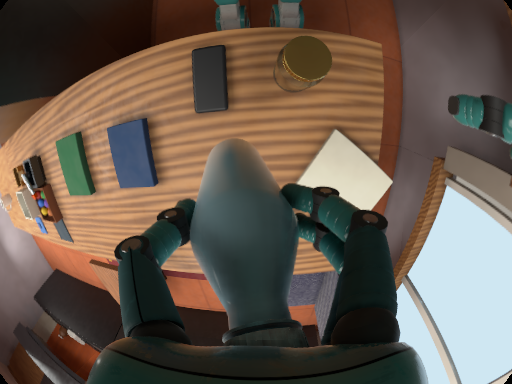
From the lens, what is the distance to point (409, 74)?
74.9cm

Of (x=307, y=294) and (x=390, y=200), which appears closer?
(x=307, y=294)

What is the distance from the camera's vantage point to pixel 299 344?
0.046 meters

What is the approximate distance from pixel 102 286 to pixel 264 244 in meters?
3.345

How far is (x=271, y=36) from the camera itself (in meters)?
0.262

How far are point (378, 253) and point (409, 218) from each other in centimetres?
132.3

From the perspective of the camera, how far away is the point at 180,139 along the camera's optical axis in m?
0.351

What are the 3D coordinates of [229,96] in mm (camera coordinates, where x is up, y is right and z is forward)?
(175, -49, 315)

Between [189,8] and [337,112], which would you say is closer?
[337,112]

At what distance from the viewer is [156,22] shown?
0.731 meters

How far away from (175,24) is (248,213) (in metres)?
1.317

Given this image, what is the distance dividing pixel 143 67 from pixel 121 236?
1.564ft

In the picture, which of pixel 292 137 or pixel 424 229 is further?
pixel 424 229

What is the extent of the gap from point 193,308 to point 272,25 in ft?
8.499

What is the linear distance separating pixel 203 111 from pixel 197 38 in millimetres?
153

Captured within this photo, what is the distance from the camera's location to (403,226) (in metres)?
1.003

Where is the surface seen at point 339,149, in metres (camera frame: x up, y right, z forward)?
(0.083, 0.163, 0.338)

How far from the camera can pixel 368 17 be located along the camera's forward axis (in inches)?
26.49

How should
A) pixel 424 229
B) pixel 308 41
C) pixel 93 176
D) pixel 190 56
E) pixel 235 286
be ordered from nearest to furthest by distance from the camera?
pixel 235 286, pixel 308 41, pixel 190 56, pixel 93 176, pixel 424 229

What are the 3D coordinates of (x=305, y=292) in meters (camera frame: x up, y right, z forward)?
(-0.530, 0.261, 0.878)

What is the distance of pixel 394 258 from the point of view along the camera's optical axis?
1.069 metres

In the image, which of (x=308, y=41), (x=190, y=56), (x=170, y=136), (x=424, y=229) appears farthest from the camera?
(x=424, y=229)

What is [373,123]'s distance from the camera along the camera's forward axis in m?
0.321
